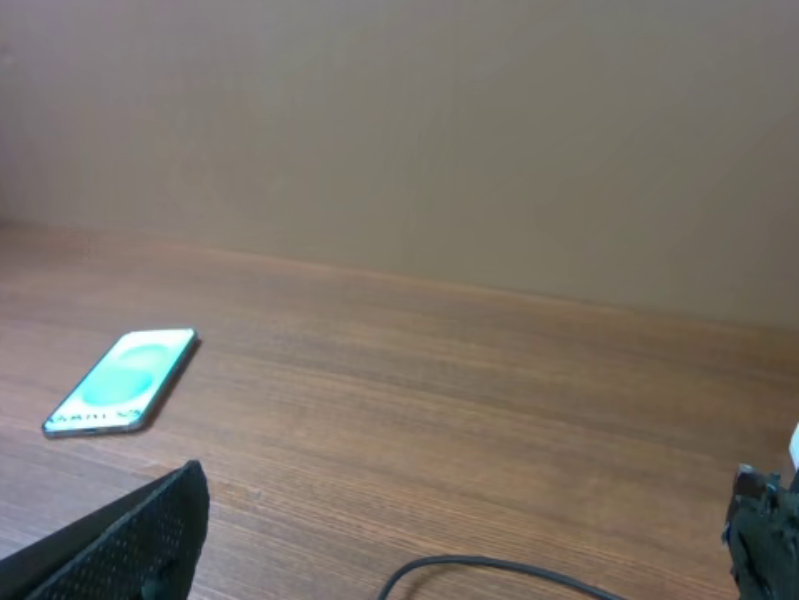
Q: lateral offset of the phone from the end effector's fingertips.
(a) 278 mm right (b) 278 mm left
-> (b) 278 mm left
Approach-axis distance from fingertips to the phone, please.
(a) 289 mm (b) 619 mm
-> (a) 289 mm
